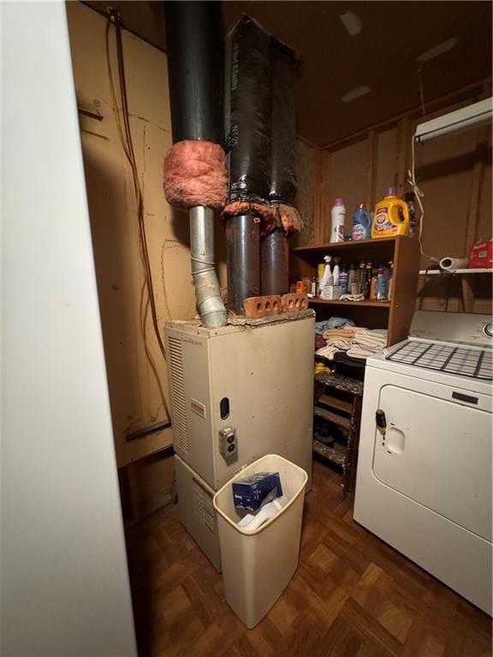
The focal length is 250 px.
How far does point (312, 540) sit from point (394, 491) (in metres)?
0.50

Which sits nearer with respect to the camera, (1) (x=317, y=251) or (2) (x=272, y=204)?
(2) (x=272, y=204)

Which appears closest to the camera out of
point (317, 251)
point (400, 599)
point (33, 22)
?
point (33, 22)

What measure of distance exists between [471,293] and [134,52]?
218cm

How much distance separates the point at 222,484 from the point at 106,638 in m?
0.52

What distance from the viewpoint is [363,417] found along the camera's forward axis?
1.24 m

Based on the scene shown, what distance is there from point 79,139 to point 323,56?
1401 mm

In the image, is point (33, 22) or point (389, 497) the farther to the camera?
point (389, 497)

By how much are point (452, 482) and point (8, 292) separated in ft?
4.95

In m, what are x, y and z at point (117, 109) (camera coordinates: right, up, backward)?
(-0.59, 1.00, -1.13)

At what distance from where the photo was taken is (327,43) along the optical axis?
1.14m

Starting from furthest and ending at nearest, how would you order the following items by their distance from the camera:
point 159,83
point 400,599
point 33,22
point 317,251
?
1. point 317,251
2. point 159,83
3. point 400,599
4. point 33,22

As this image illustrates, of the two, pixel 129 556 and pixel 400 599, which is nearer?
pixel 400 599

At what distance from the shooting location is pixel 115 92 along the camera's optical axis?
1.11m

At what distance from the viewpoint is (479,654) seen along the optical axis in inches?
35.2

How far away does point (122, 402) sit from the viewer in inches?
49.3

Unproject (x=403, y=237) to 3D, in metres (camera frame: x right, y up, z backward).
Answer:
(0.82, 0.48, -1.30)

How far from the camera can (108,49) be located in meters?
1.07

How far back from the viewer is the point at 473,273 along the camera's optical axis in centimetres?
140

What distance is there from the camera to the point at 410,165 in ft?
5.44

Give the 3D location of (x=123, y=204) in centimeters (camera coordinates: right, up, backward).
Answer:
(-59, 59, -118)

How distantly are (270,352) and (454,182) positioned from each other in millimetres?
1588

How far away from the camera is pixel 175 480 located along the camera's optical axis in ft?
4.61
